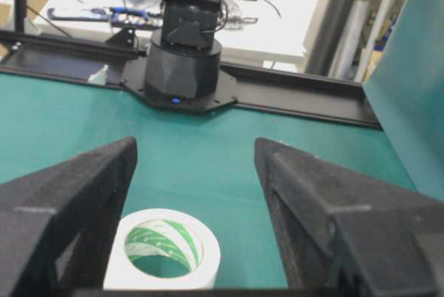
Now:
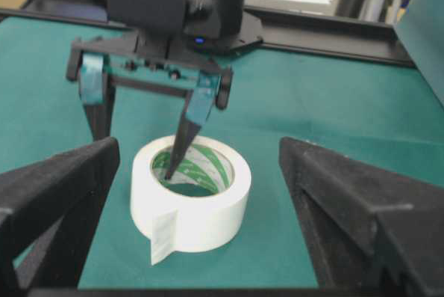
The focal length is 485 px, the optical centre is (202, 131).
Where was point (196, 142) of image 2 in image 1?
[168, 218]
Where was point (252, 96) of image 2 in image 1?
[225, 160]
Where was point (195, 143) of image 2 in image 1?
[167, 218]
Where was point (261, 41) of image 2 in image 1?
[236, 101]
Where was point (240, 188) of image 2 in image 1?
[210, 267]
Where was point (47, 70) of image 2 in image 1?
[26, 131]
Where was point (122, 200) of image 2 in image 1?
hidden
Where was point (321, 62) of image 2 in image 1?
[293, 123]
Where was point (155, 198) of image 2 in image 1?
[127, 280]
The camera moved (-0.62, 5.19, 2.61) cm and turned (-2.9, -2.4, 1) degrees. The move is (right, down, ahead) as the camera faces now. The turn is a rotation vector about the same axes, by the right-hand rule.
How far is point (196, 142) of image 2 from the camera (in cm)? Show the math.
Same point in image 1: (168, 218)
Lens distortion: small
With the camera's turn undone = (168, 218) rotated by (2.9, 2.4, -1) degrees = (190, 193)
Shift in y = 193 − 142 = 51 px
Pixels from centre = 193 − 131 = 62 px
Depth = (focal length × move down − pixels from centre × move ahead) / shift = (485 × 5.19 − 62 × 2.61) / 51 = (2517.15 − 161.82) / 51 = 2355.33 / 51 = 46.2 cm
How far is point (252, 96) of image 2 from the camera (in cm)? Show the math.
Same point in image 1: (225, 160)
Lens distortion: small
With the camera's turn undone = (225, 160) rotated by (2.9, 2.4, -1) degrees = (246, 135)
Shift in y = 135 − 96 = 39 px
Pixels from centre = 135 − 131 = 4 px
Depth = (focal length × move down − pixels from centre × move ahead) / shift = (485 × 5.19 − 4 × 2.61) / 39 = (2517.15 − 10.44) / 39 = 2506.71 / 39 = 64.3 cm
